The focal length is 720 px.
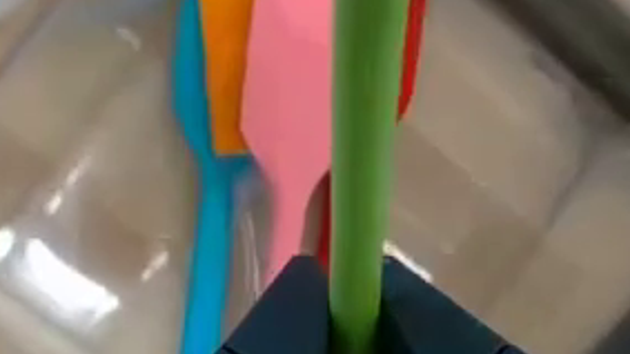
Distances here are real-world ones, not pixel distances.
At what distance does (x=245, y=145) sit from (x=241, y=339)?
153mm

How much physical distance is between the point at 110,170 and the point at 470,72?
0.417 ft

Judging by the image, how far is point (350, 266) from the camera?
8.6cm

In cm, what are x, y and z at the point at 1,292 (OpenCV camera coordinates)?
(-10.3, 3.8, 23.4)

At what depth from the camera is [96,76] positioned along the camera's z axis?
0.24m

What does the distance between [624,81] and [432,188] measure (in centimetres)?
7.4

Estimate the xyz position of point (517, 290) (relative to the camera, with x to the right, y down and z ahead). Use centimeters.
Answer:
(7.1, 4.0, 25.9)

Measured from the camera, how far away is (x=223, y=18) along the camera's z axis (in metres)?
0.23

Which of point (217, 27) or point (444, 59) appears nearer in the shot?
point (217, 27)

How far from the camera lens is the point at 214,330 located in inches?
9.28

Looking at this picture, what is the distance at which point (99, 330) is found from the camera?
23.9 cm

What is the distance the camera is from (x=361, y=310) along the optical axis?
8.7 cm

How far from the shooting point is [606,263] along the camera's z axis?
0.864 ft

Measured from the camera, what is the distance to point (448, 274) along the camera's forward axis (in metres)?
0.26

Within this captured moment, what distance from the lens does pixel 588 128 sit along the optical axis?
0.26 metres

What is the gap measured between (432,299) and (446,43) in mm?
176

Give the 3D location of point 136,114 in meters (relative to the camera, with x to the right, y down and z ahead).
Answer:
(-0.059, -0.021, 0.238)

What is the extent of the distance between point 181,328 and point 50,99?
0.286ft

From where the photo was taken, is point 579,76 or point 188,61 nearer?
point 188,61

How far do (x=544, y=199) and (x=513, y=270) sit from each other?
0.03 meters

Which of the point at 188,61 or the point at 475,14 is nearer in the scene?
the point at 188,61
